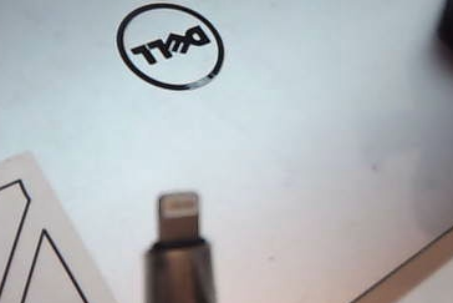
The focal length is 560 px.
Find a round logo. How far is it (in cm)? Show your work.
Pixel: (171, 46)
Edge pixels: (117, 46), (222, 46)
Size in the image = 222 − 117 = 105 px
Actual size ≈ 4.0 cm
Distance from the camera = focal length × actual size / size in the image = 560 × 4.0 / 105 = 21.3 cm
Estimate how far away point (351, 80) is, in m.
0.231
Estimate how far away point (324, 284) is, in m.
0.186
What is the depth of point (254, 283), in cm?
17.9
